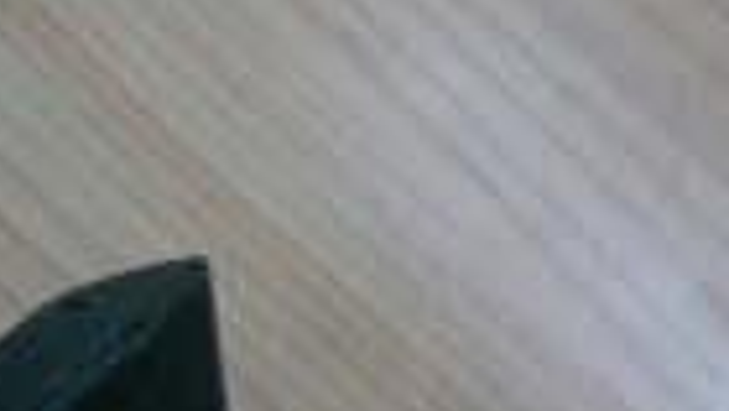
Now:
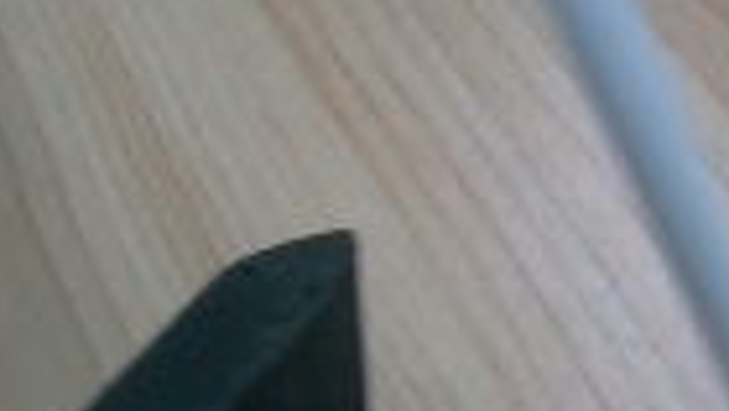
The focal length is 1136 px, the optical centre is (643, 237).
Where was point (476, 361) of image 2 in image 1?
out of view
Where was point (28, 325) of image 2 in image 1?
out of view
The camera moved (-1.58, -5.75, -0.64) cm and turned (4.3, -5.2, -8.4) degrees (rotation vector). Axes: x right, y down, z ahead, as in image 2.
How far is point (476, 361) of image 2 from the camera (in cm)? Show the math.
Match in image 1: out of view, so can't triangulate
Estimated depth ≈ 16.1 cm
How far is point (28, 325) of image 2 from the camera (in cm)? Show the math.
Match in image 1: out of view, so can't triangulate
Estimated depth ≈ 16.6 cm
